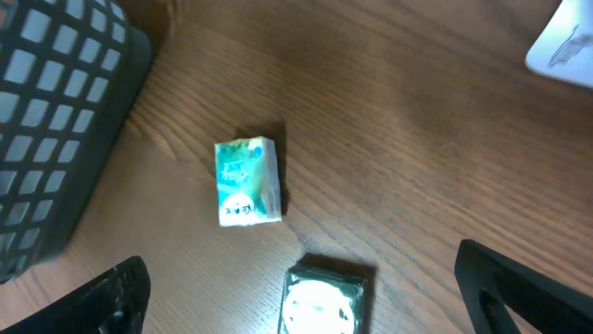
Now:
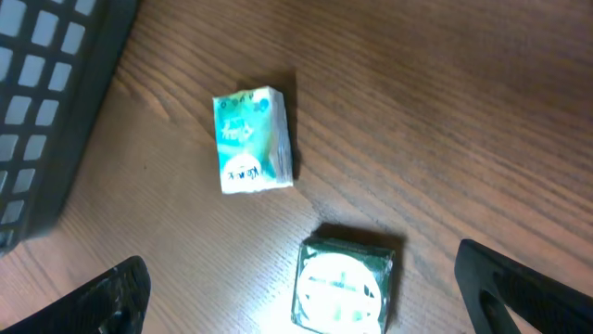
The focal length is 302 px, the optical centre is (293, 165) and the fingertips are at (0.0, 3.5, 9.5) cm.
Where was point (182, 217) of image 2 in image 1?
[183, 247]
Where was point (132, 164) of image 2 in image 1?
[139, 197]
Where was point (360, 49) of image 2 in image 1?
[339, 107]
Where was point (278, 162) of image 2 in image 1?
[269, 200]
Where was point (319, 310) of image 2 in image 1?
[301, 330]
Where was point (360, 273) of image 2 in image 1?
[337, 298]
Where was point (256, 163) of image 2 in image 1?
[250, 201]
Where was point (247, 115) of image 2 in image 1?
[243, 160]
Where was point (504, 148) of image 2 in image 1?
[454, 193]
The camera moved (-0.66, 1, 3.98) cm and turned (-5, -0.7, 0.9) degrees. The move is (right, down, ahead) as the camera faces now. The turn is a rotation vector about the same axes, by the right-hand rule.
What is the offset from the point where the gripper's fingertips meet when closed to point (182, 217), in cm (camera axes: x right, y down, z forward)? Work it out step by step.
Same point in image 1: (183, 247)
Lens distortion: small
With the camera's turn undone = (183, 247) rotated by (5, 0.7, -0.9) degrees = (190, 221)
Parallax in x = 190 - 182 = 8 px, too small to triangulate
Estimated depth ≈ 28.2 cm
Right of the camera = (x - centre x) × depth / focal length = (182 - 293) × 28.2 / 302 = -10.4 cm
Down from the camera = (y - centre y) × depth / focal length = (217 - 165) × 28.2 / 302 = 4.9 cm
Offset = (right, down, depth) - fingertips = (-10.4, 4.9, 28.2) - (0.0, 3.5, 9.5) = (-10.4, 1.4, 18.7) cm
Between the fingers? no
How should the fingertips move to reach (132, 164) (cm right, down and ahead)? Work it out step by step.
Same point in image 1: (139, 197)
Lens distortion: small
With the camera's turn undone = (139, 197) rotated by (5, 0.7, -0.9) degrees = (145, 173)
Parallax in x = 145 - 132 = 13 px
Pixels from centre = 145 - 293 = -148 px
Depth = (focal length × move right - pixels from centre × move ahead) / parallax = (302 × (-0.66) - (-148) × 3.98) / 13 = (-199.32 - (-589.04)) / 13 = 389.72 / 13 = 30.0 cm
Right of the camera = (x - centre x) × depth / focal length = (132 - 293) × 30.0 / 302 = -16.0 cm
Down from the camera = (y - centre y) × depth / focal length = (164 - 165) × 30.0 / 302 = -0.1 cm
Offset = (right, down, depth) - fingertips = (-16.0, -0.1, 30.0) - (0.0, 3.5, 9.5) = (-16.0, -3.6, 20.5) cm
Between the fingers? no
